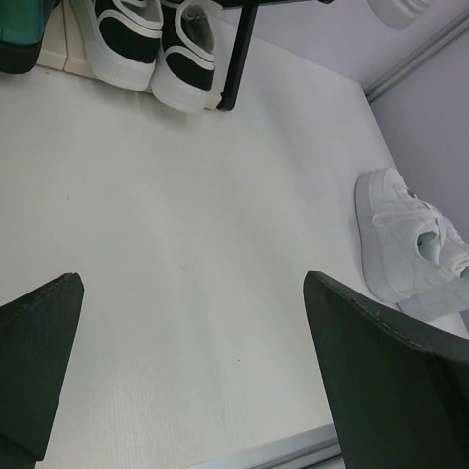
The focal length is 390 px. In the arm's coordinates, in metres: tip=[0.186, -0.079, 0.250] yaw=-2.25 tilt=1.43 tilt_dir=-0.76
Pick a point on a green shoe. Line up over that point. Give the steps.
Green shoe: at (2, 25)
Spot straight below the gripper: (49, 378)
Gap right in the picture ≈ -0.118 m
Gap up in the picture ≈ 0.285 m
Picture right, in the arm's axes = (cos(yaw), sin(yaw)) = (cos(-2.25), sin(-2.25)) = (-0.628, -0.778)
Picture up, in the arm's axes = (-sin(yaw), cos(yaw)) = (0.778, -0.628)
Move = gap right × picture right + gap up × picture up = -0.118 × (-0.628, -0.778) + 0.285 × (0.778, -0.628) = (0.296, -0.087) m
Target = tip + move = (0.186, -0.079) + (0.296, -0.087) = (0.482, -0.166) m
Length of the move = √(0.296² + (-0.087)²) = 0.309 m
Already lined up (within 0.02 m)? 0.309 ≥ 0.02, so no
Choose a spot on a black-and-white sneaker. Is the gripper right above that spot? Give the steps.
Black-and-white sneaker: at (121, 23)
Spot straight below the gripper: (49, 378)
Gap right in the picture ≈ -0.015 m (measured parallel to the ground, though from here the point appears right of the landing spot)
Gap up in the picture ≈ 0.344 m
Picture right, in the arm's axes = (cos(yaw), sin(yaw)) = (cos(-2.25), sin(-2.25)) = (-0.628, -0.778)
Picture up, in the arm's axes = (-sin(yaw), cos(yaw)) = (0.778, -0.628)
Move = gap right × picture right + gap up × picture up = -0.015 × (-0.628, -0.778) + 0.344 × (0.778, -0.628) = (0.277, -0.204) m
Target = tip + move = (0.186, -0.079) + (0.277, -0.204) = (0.463, -0.283) m
Length of the move = √(0.277² + (-0.204)²) = 0.344 m
Lined up (within 0.02 m)? 0.344 ≥ 0.02, so no
